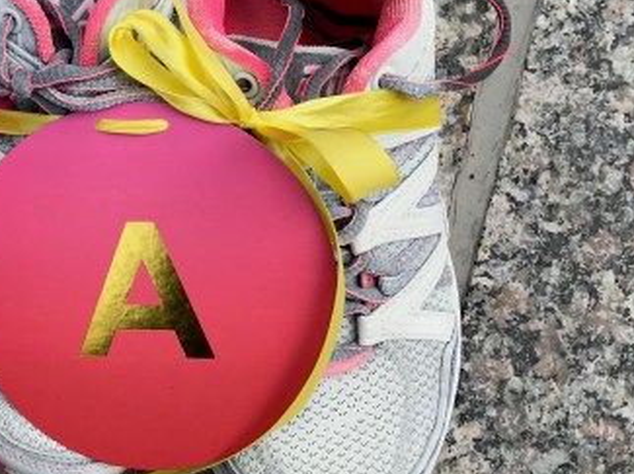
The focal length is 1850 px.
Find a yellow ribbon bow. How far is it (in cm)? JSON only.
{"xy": [281, 129], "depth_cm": 58.6}
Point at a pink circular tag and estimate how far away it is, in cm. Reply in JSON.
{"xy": [149, 287], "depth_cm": 59.4}
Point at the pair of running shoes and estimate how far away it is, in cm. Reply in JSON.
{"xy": [276, 59], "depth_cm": 60.0}
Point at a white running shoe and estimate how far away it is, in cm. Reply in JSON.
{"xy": [379, 237], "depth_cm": 61.1}
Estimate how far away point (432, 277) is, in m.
0.62
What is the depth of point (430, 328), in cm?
62.3
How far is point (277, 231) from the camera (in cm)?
59.2
